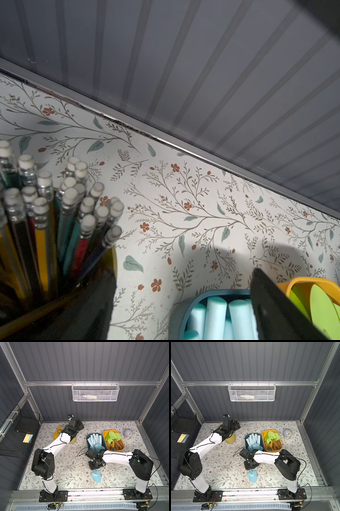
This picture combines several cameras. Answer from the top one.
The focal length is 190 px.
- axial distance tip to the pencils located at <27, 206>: 0.026 meters
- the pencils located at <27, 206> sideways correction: 0.088 meters to the left
